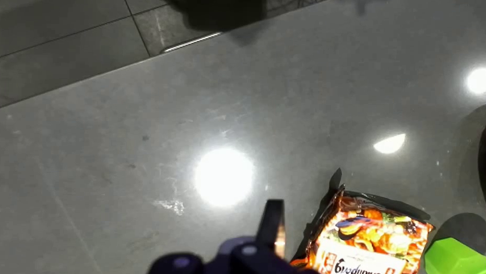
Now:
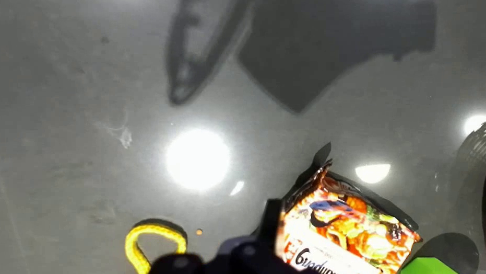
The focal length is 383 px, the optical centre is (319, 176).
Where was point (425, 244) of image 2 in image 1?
[439, 229]
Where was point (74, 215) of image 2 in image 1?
hidden
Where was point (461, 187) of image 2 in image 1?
[458, 175]
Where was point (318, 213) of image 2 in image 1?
[343, 229]
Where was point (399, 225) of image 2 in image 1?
[412, 222]
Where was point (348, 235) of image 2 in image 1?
[373, 240]
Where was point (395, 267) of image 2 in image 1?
[417, 255]
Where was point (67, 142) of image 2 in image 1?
[136, 222]
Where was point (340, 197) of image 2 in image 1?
[358, 213]
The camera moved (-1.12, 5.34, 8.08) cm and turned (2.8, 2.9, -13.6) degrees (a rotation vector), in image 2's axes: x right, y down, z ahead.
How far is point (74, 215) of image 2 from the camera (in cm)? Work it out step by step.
Same point in image 1: hidden, so can't triangulate
Depth: about 38.6 cm
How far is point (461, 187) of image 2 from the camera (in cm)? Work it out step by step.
Same point in image 1: (458, 175)
Lens distortion: small
Corrected for the turn = (458, 175) rotated by (-2.8, -2.9, 13.6) degrees = (431, 223)
Shift in y = 223 - 187 = 36 px
Pixels from centre = 223 - 176 = 47 px
Depth = (focal length * move down - pixels from centre * move ahead) / shift = (383 * 5.34 - 47 * 8.08) / 36 = (2045.22 - 379.76) / 36 = 1665.46 / 36 = 46.3 cm
